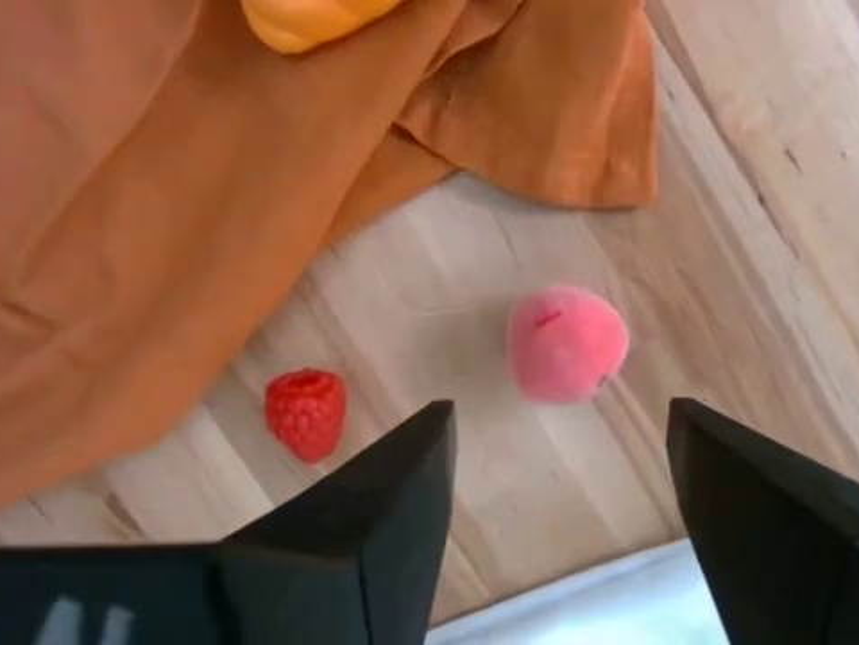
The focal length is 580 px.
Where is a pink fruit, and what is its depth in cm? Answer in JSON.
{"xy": [568, 337], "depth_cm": 14.4}
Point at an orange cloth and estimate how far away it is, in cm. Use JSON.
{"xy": [163, 158], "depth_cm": 16.8}
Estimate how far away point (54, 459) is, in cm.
17.9
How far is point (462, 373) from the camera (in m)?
0.18
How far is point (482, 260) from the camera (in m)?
0.17
